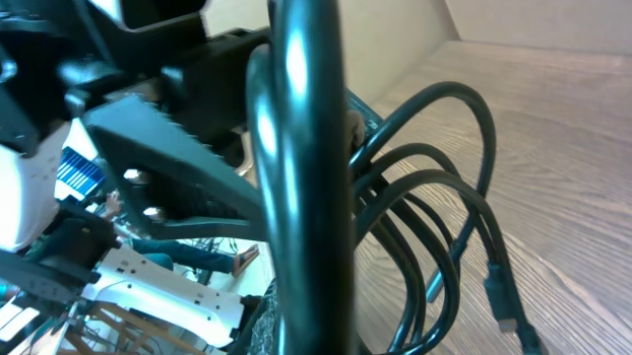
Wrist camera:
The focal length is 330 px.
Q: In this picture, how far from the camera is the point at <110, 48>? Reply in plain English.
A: The camera sees the point at <110, 48> at a depth of 13.2 cm.
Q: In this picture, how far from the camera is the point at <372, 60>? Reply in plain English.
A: The camera sees the point at <372, 60> at a depth of 96.9 cm.
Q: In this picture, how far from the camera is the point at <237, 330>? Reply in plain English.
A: The camera sees the point at <237, 330> at a depth of 46.9 cm.
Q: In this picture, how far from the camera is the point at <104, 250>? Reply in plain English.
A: The camera sees the point at <104, 250> at a depth of 39.7 cm.
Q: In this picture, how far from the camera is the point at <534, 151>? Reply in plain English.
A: The camera sees the point at <534, 151> at a depth of 55.6 cm.
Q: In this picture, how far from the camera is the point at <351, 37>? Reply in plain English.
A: The camera sees the point at <351, 37> at a depth of 92.4 cm.
